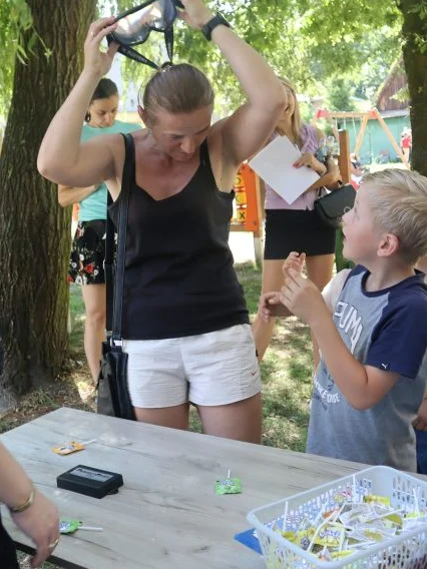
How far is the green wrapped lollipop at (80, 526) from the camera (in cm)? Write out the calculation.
Edge pixels: (58, 527), (101, 528)
Actual size ≈ 9.4 cm
Size in the image = √((101 - 58)² + (528 - 527)²) = 43 px
Focal length ≈ 800 px
Depth = focal length × actual size / size in the image = 800 × 9.4 / 43 = 174.9 cm
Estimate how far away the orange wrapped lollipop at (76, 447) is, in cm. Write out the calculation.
Edge pixels: (53, 452), (96, 439)
Actual size ≈ 12.5 cm
Size in the image = √((96 - 53)² + (452 - 439)²) = 45 px
Depth = focal length × actual size / size in the image = 800 × 12.5 / 45 = 222.2 cm
